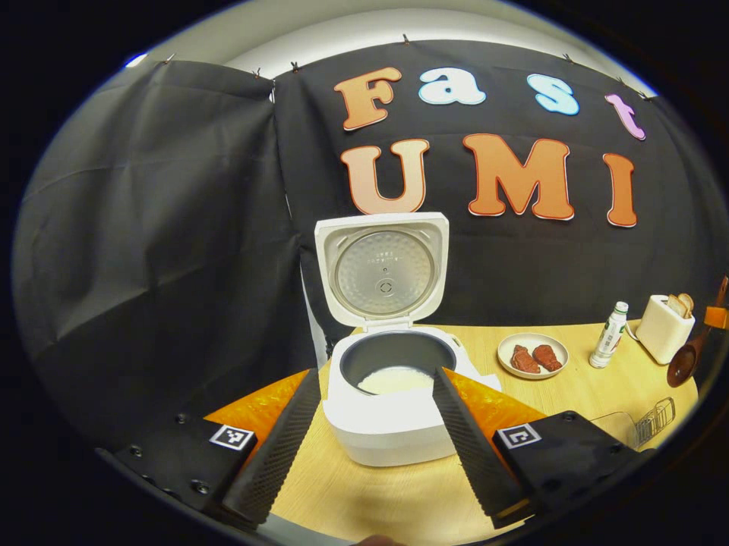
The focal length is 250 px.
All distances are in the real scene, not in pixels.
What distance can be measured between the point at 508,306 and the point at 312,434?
695mm

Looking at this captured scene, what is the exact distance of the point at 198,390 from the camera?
0.54 metres

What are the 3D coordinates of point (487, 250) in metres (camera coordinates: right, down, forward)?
(0.382, -0.081, 0.682)

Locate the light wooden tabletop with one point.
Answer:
(570, 391)

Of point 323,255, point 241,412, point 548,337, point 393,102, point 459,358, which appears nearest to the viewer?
point 241,412

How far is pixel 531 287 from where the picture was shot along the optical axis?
631mm

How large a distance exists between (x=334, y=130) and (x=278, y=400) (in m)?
1.02

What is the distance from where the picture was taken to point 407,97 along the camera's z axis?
0.65m

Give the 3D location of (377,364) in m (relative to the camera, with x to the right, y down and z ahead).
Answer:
(0.026, 0.222, 0.486)

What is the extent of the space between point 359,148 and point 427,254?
2.058ft

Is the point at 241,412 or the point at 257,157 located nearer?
the point at 241,412

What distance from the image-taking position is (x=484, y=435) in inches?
2.57

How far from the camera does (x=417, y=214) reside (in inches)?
16.15

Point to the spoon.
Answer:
(685, 364)

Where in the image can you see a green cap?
(622, 305)

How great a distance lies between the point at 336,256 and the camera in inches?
17.18

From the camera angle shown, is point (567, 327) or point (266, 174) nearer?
point (567, 327)

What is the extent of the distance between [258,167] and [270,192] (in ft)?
0.43

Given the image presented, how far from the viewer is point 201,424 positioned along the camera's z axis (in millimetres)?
61

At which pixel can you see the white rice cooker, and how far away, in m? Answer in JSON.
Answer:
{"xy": [385, 425], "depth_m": 0.223}

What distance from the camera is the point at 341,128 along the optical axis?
0.81 metres
